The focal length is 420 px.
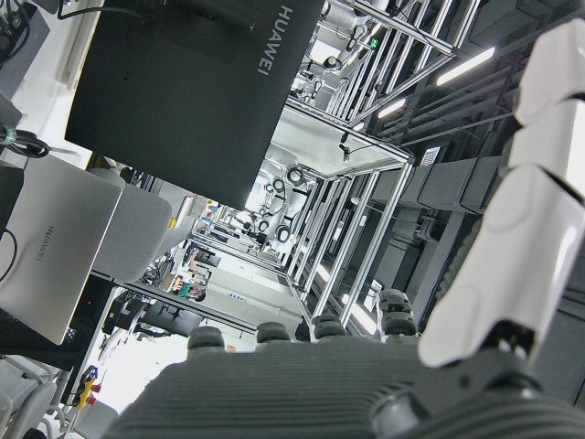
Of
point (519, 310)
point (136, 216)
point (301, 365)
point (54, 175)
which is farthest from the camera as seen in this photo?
point (136, 216)

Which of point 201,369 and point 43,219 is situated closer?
point 201,369

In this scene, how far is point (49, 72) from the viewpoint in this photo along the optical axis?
0.78 meters

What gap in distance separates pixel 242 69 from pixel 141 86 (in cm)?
16.3

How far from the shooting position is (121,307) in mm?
2200

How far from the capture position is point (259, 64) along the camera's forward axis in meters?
0.66

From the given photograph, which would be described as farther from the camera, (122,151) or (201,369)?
(122,151)

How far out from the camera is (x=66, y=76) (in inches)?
32.84

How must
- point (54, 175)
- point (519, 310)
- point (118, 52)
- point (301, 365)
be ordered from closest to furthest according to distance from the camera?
point (519, 310), point (301, 365), point (118, 52), point (54, 175)

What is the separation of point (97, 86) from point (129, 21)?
0.11 meters

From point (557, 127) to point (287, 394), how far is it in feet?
0.28

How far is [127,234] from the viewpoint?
1861 mm

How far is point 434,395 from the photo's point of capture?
0.09m

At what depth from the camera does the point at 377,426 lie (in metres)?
0.09

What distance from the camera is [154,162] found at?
2.247ft

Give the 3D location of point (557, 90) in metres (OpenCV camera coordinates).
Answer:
(0.063, -0.032, 0.101)

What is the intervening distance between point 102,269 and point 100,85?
1338mm

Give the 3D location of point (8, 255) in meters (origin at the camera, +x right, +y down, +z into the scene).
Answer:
(-0.546, 0.063, 0.808)

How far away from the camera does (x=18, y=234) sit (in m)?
0.81

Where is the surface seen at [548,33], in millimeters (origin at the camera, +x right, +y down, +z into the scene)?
(66, -49, 109)

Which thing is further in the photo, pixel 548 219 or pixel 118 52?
pixel 118 52

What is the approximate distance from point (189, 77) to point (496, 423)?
671mm

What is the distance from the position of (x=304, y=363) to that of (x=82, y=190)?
788 mm
